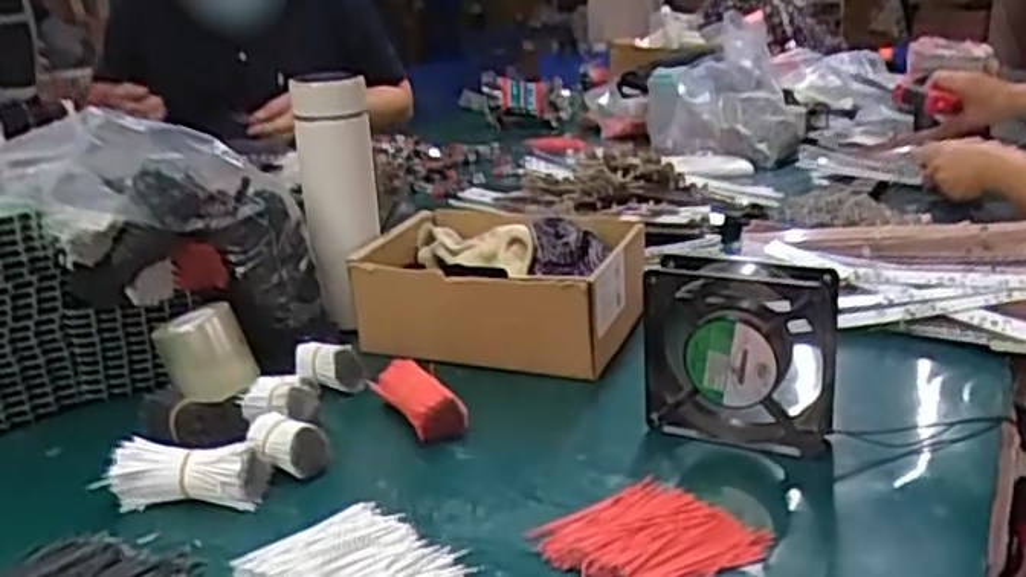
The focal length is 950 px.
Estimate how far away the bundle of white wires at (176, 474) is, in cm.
59.0
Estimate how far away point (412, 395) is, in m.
0.672
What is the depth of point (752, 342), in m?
0.606
